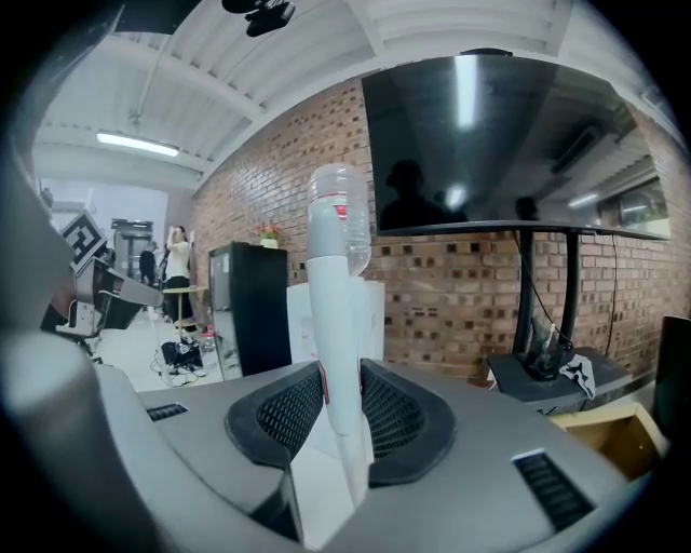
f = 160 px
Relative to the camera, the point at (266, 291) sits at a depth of 95.8 centimetres.
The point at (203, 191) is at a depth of 205.9 centimetres.
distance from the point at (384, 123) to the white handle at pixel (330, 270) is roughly 61.1 centimetres
